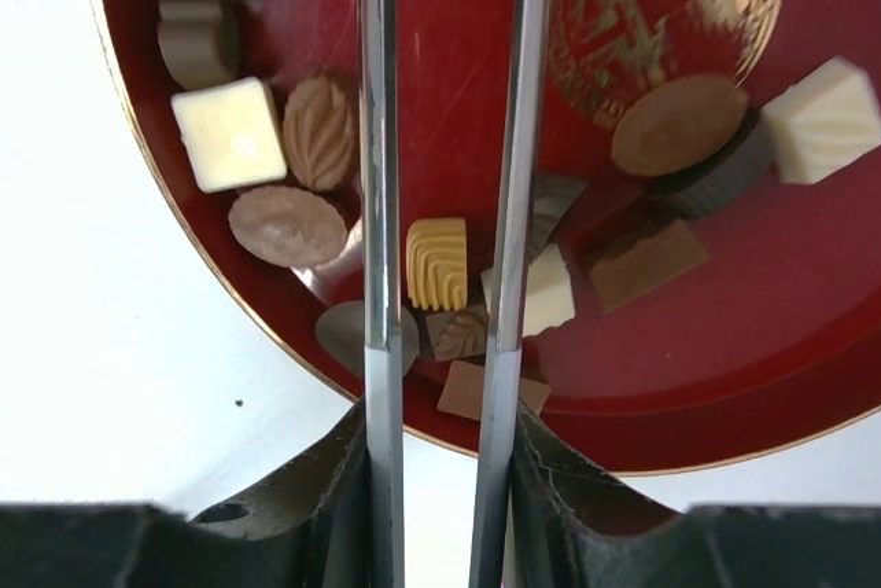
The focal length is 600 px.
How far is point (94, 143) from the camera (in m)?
0.19
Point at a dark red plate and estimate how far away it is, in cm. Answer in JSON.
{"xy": [863, 278], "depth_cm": 20.8}
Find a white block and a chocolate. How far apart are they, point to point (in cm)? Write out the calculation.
White block: pixel (225, 116), depth ≈ 16.7 cm
Chocolate: pixel (674, 129), depth ≈ 16.8 cm
Offset across the image ≈ 12.7 cm
Depth offset = 16.8 - 16.7 = 0.1 cm
Straight-line distance = √(offset across the image² + depth offset²) = √(12.7² + 0.1²) = 12.7 cm
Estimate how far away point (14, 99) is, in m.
0.18
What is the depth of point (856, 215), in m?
0.20
